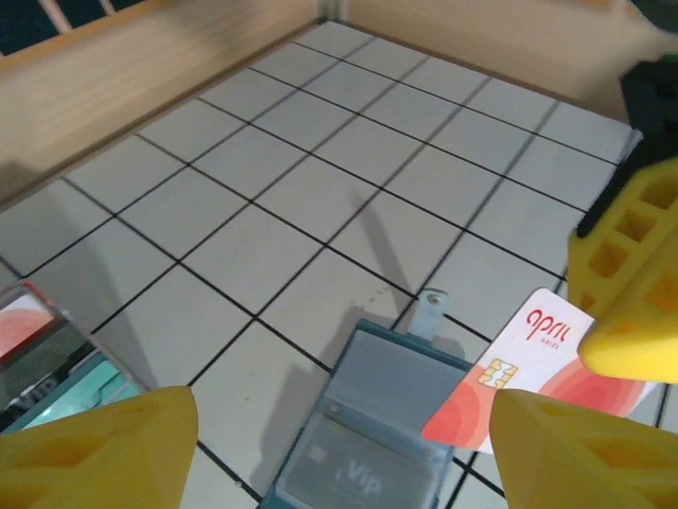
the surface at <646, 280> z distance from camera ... 11.4 centimeters.
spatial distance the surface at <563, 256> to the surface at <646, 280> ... 31.9 centimeters.
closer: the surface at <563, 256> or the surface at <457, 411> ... The surface at <457, 411>.
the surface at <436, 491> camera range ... 27.5 centimeters.
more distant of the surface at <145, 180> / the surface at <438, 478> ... The surface at <145, 180>.
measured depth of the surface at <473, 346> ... 34.5 centimeters.
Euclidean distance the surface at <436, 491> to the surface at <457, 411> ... 19.3 centimeters.
